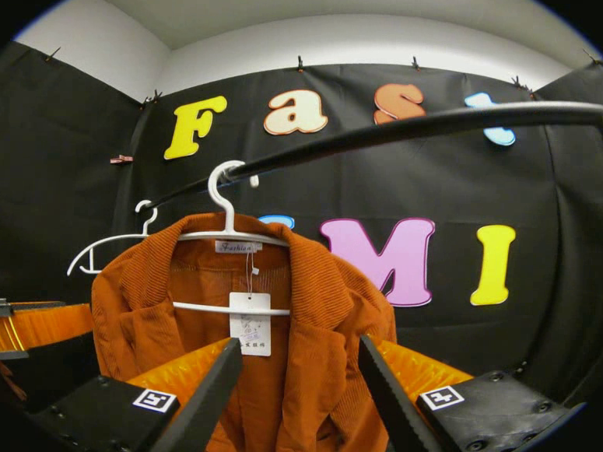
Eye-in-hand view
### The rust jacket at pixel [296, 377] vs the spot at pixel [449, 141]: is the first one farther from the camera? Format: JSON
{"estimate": false}

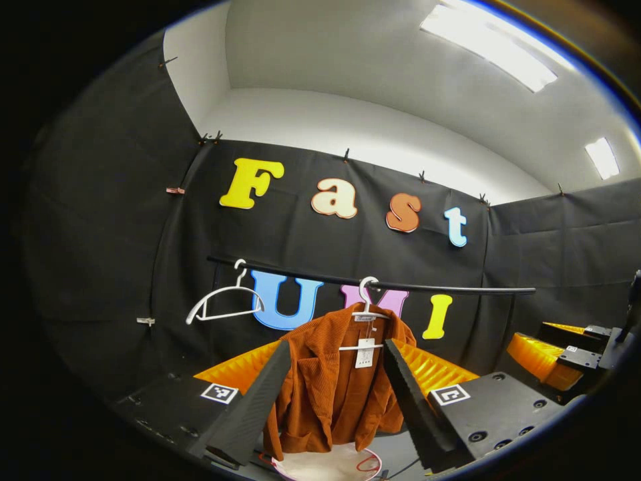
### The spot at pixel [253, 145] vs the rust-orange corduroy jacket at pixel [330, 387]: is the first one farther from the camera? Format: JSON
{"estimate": true}

